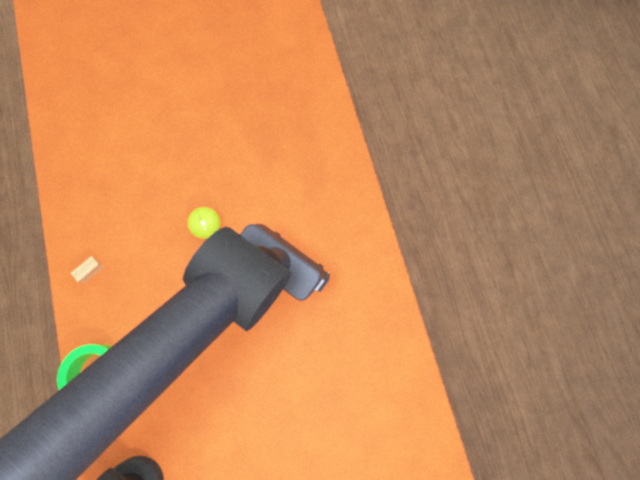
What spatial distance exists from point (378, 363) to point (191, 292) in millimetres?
533

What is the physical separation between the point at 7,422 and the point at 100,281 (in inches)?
40.78

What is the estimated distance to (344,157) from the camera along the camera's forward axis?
922 millimetres

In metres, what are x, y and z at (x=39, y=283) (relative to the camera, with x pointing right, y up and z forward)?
(-1.021, -0.158, 1.588)

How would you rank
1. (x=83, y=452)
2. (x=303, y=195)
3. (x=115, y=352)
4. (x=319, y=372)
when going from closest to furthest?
(x=83, y=452) < (x=115, y=352) < (x=319, y=372) < (x=303, y=195)

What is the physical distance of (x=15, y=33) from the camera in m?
1.83

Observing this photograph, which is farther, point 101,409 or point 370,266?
point 370,266

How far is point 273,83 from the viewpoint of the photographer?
96.1 centimetres

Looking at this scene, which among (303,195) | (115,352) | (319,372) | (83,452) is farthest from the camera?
(303,195)

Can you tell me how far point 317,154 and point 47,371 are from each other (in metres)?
1.28

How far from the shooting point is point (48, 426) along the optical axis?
283 millimetres

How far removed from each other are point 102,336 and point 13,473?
2.006ft

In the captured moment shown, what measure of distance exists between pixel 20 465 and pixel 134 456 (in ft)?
1.91

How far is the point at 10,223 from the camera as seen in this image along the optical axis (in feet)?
5.38

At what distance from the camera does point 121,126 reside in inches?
36.64

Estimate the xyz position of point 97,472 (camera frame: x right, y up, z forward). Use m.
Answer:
(-0.395, -0.412, 0.774)

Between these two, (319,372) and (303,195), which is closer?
(319,372)

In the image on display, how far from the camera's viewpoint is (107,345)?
809 millimetres

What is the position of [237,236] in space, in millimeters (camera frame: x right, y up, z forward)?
(-80, 3, 423)

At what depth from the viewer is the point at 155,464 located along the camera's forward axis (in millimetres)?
766

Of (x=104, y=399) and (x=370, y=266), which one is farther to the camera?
(x=370, y=266)

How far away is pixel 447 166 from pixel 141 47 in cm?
117.9

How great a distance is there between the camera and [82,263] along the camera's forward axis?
83.4 cm
